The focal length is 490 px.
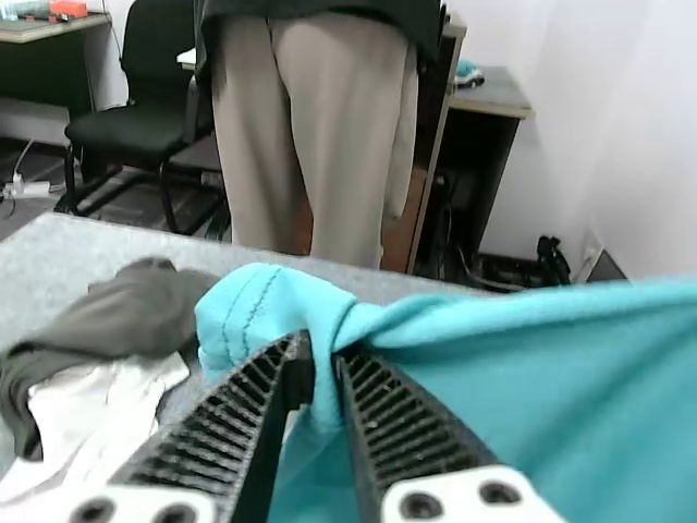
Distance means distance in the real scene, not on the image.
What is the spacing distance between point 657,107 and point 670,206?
8.41 inches

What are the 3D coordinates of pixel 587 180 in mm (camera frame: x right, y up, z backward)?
(669, 199, -1326)

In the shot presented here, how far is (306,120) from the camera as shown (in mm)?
683

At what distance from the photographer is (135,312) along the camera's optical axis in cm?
46.0

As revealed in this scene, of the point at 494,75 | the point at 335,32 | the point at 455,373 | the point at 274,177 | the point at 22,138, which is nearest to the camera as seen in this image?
the point at 455,373

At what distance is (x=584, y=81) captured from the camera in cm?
121.4

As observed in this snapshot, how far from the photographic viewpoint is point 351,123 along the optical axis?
0.680 metres

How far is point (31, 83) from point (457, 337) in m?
2.161

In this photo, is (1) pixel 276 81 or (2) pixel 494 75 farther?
(2) pixel 494 75

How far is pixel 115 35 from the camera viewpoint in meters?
1.741

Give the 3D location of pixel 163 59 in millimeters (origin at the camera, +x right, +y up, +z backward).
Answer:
(-562, 638, -1623)

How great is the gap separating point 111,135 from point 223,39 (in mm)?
977

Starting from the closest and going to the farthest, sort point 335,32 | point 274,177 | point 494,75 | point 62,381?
point 62,381 → point 335,32 → point 274,177 → point 494,75

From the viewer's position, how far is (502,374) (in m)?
0.131

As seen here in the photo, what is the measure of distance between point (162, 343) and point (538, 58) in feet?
4.000

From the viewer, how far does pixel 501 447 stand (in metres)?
0.129

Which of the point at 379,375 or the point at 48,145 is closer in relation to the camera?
the point at 379,375

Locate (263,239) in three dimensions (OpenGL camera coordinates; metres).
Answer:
(-0.122, 0.027, -0.823)

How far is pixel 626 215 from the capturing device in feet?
3.720

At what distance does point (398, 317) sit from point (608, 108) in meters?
1.323

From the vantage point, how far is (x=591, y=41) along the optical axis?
3.851 ft
